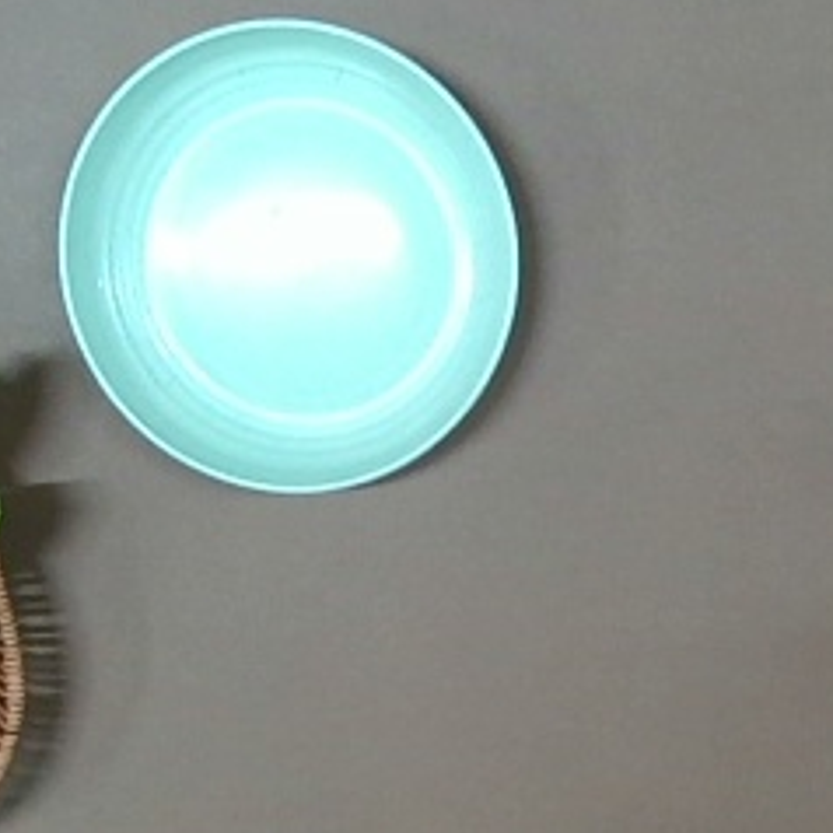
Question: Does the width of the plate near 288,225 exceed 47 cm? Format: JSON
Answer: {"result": false}

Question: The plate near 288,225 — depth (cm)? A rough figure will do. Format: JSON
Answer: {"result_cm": 59}

